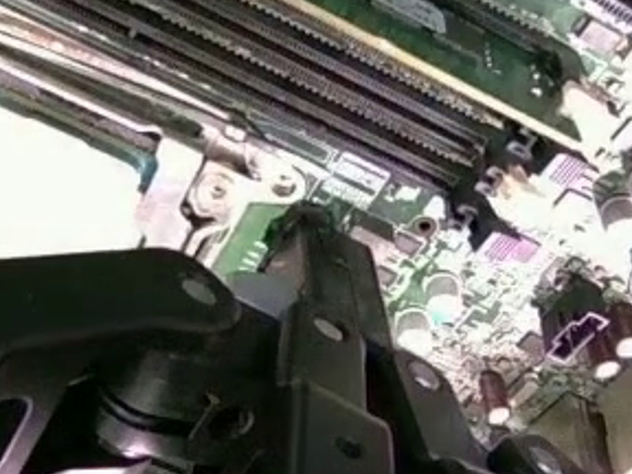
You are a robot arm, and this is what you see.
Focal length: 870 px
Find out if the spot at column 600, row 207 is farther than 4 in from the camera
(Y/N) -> Y.
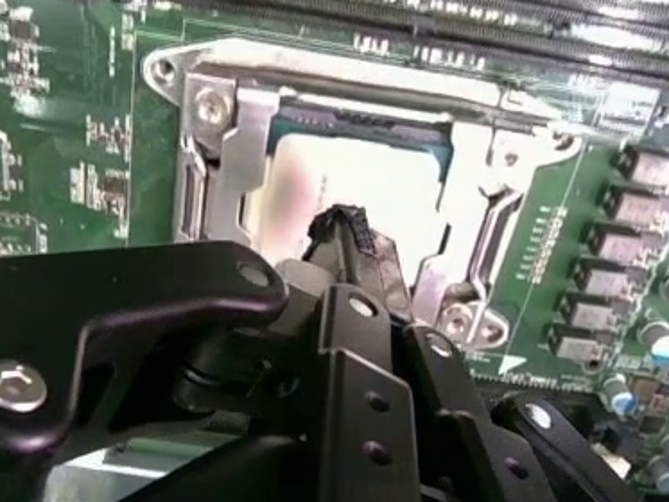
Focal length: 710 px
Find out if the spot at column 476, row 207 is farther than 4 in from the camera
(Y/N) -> Y.
